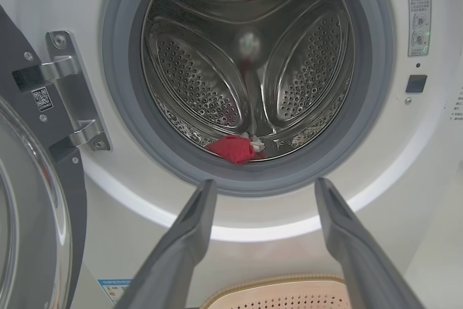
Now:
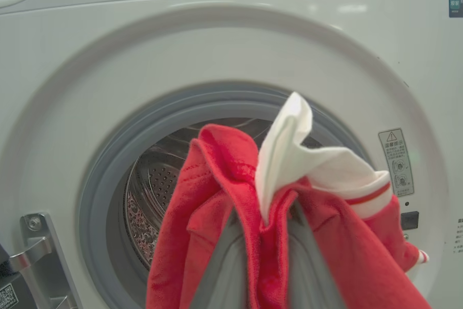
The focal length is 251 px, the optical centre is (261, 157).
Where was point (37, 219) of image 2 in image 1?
[62, 37]
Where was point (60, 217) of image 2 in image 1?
[84, 40]
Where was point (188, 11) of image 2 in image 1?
out of view
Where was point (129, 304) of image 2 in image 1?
[150, 135]
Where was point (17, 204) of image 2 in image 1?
[42, 19]
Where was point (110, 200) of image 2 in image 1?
[130, 26]
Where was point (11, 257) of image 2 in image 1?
[43, 65]
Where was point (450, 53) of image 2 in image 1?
out of view
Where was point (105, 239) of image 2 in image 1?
[127, 68]
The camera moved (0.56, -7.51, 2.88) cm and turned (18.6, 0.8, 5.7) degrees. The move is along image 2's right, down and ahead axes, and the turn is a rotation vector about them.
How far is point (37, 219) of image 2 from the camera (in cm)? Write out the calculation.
In image 1: (62, 37)
Lens distortion: too large to triangulate
Depth by eye ≈ 22.8 cm
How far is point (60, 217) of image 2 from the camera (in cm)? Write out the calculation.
In image 1: (84, 40)
Lens distortion: too large to triangulate
Depth by eye ≈ 23.4 cm
